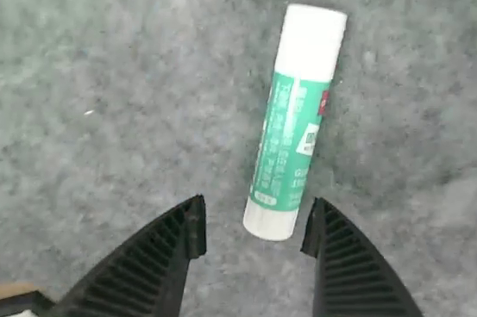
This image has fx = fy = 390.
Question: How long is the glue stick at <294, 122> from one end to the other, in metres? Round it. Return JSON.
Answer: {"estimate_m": 0.09}

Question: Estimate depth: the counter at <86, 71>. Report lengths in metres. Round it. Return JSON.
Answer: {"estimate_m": 0.14}

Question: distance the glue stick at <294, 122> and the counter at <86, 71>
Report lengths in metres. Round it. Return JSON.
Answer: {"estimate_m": 0.08}

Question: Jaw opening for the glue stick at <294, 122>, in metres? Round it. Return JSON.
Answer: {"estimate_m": 0.02}

